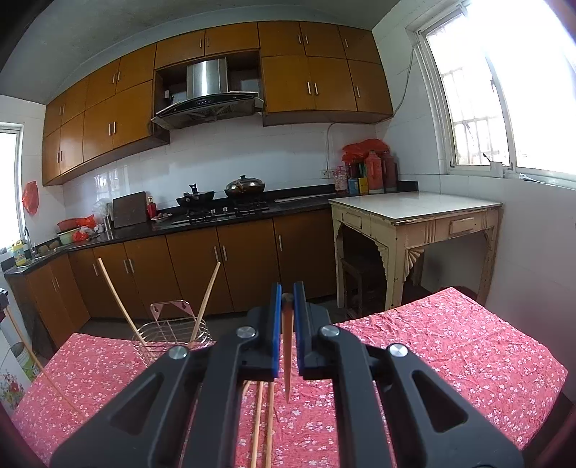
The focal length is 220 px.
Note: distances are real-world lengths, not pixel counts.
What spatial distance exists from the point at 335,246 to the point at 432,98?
1.339m

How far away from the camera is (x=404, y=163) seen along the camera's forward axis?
165.1 cm

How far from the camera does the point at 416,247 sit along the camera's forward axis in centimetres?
72.8

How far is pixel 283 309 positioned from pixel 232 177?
1904mm

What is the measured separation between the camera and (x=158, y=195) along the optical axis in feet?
5.902

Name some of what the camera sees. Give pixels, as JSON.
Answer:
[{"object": "wire utensil basket", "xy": [169, 336]}]

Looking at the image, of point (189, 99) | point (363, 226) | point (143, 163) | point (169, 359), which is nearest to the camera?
point (169, 359)

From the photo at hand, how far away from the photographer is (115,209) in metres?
1.683

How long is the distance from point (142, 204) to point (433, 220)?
7.138 ft

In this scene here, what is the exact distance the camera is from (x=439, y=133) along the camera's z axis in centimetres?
118.4

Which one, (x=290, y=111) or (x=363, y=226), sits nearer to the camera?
(x=363, y=226)

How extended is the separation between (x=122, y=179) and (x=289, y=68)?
1847mm

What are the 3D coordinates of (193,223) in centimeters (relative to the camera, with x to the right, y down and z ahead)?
(-63.7, -8.0, 140.7)

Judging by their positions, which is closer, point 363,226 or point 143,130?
point 363,226

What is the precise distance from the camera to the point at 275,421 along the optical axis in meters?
0.253

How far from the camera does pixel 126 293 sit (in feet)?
4.558

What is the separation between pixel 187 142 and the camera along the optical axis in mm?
1742

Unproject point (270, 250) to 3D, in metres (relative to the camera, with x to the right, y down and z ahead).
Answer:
(-0.112, 0.102, 1.486)
